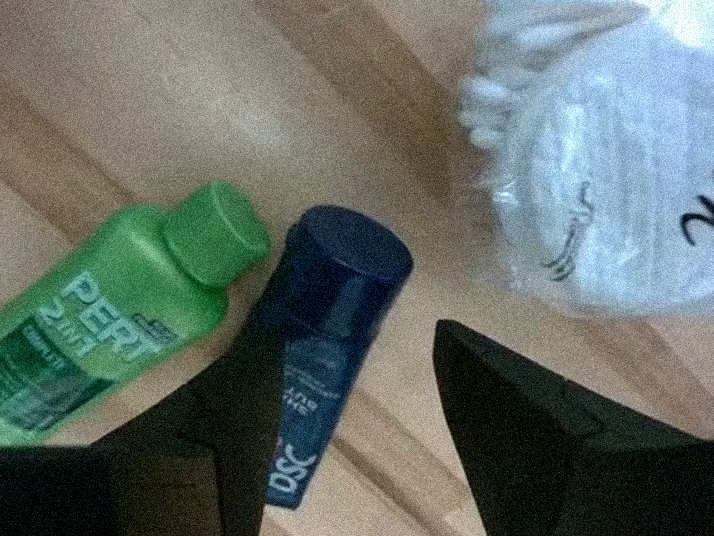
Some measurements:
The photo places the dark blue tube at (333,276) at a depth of 10 cm.
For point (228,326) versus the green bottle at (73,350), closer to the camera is the green bottle at (73,350).
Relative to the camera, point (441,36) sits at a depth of 11 cm.
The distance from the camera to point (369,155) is 12 cm.
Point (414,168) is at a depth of 12 cm.
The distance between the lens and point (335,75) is 12 cm.
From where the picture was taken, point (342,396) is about 12 cm away.
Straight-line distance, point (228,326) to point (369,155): 6 cm.
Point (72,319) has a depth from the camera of 11 cm.
